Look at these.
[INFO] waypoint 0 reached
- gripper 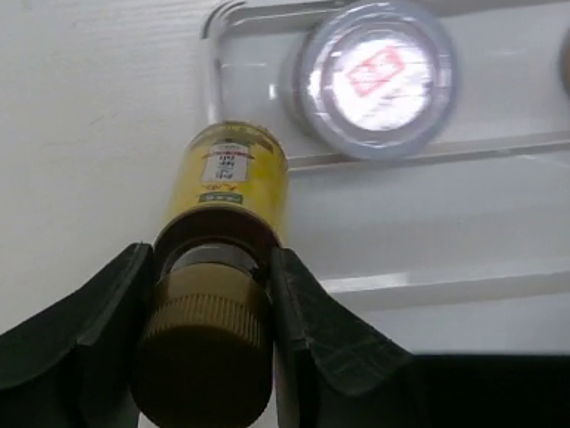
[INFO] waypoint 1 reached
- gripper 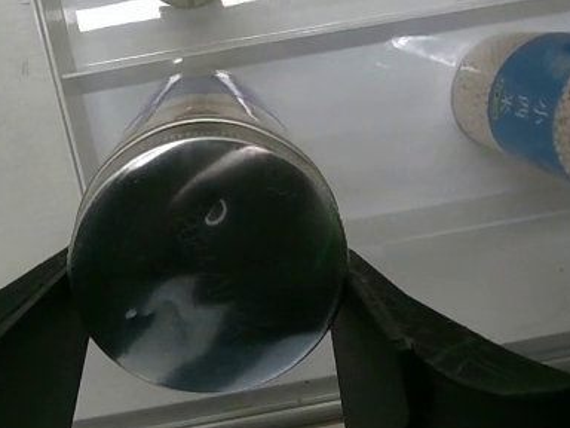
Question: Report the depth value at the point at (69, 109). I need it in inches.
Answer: 11.0

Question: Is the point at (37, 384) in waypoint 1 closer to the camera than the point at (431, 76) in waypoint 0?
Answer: Yes.

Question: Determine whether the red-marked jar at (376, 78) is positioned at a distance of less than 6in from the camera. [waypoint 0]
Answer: No.

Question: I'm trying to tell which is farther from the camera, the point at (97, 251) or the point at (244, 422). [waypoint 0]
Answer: point at (97, 251)

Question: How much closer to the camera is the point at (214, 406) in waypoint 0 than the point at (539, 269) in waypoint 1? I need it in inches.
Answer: 9.2

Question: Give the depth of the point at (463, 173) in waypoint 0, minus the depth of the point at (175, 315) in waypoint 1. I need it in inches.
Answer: 8.2

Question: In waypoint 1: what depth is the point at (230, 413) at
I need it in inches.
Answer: 13.8

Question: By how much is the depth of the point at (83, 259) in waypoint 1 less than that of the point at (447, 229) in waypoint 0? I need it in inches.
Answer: 8.7

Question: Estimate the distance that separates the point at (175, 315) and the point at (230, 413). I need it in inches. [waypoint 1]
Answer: 9.8

